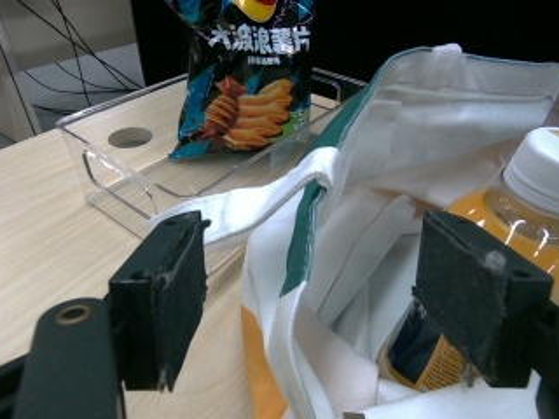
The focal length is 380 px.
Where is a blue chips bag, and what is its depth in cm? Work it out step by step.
Location: (250, 79)
Edge pixels: (187, 79), (310, 79)
Apparent size = 310 − 187 = 123 px
True size ≈ 11.6 cm
Depth = focal length × true size / apparent size = 380 × 11.6 / 123 = 35.8 cm
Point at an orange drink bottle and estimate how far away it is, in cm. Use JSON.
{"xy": [542, 210], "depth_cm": 12.2}
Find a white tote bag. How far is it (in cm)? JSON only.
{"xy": [367, 201], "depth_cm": 33.5}
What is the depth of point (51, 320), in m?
0.062
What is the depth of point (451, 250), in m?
0.085
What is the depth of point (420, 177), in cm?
32.0
